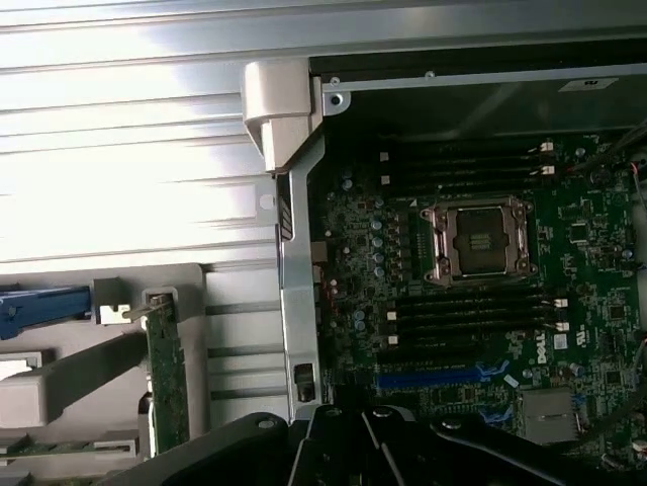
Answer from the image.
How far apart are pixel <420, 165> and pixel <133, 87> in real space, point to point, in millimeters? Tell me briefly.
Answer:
Straight-line distance, pixel <420, 165> to pixel <133, 87>: 276 millimeters.
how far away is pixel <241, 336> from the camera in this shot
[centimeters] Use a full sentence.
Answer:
Pixel <241, 336> appears at a camera distance of 37.0 centimeters.
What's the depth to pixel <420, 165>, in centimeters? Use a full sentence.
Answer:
Pixel <420, 165> has a depth from the camera of 35.6 centimeters.
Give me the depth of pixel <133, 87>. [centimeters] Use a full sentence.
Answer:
Along the camera's viewing axis, pixel <133, 87> is 37.1 centimeters out.
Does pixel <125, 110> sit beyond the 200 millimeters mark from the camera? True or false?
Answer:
True.
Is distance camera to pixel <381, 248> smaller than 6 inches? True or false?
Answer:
False.
